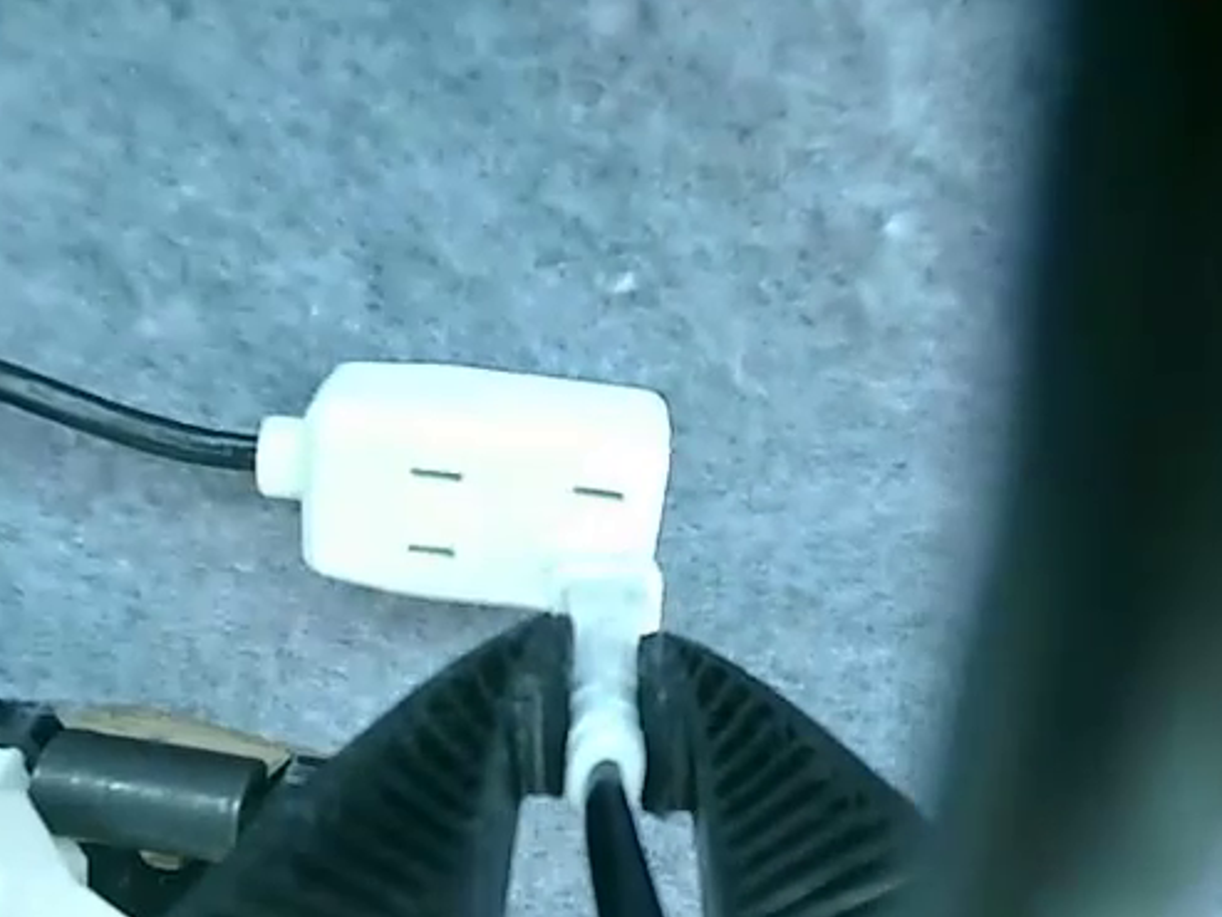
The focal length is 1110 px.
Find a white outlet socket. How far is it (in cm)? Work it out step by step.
Position in the image: (487, 482)
Edges: (255, 457), (661, 511)
Apparent span = sqrt((661 - 255)^2 + (511 - 457)^2) = 410 px
Physical span: about 5.8 cm
Depth = focal length * physical span / apparent span = 1110 * 5.8 / 410 = 15.7 cm
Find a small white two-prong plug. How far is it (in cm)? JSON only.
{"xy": [603, 732], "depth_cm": 11.8}
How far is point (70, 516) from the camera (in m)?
0.173
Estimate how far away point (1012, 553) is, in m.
0.177
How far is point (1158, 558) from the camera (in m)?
0.177
